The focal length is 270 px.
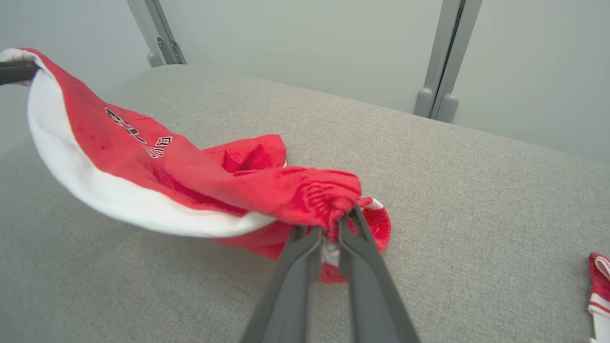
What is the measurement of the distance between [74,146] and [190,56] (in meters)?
1.142

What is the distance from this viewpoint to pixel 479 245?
261 mm

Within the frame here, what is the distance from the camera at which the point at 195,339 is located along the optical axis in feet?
0.777

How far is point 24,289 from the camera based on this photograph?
29.8 centimetres

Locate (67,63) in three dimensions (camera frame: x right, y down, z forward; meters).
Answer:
(-0.682, -0.311, 0.796)

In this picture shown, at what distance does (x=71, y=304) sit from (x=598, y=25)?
0.901 m

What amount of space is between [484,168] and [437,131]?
9.6 centimetres

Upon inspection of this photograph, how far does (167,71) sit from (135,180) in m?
0.560

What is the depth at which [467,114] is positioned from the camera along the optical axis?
2.306 feet

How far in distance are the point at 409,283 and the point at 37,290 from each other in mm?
395

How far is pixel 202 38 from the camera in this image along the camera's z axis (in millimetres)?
1037

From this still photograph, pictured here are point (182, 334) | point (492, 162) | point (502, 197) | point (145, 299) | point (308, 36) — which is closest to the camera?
point (182, 334)

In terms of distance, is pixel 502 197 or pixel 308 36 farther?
pixel 308 36

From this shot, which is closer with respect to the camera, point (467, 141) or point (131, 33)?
point (467, 141)

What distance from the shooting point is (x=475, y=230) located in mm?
272

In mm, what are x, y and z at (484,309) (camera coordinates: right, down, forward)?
(155, 120, 221)

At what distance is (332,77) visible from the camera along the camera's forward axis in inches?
33.45

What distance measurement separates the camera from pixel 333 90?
0.874 meters

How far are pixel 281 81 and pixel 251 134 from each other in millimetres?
615

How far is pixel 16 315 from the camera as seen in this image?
284mm

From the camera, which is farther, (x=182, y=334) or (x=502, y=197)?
(x=502, y=197)

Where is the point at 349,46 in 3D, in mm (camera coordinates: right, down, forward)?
(124, -346, 758)

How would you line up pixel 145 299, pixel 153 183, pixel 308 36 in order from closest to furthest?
pixel 153 183 < pixel 145 299 < pixel 308 36
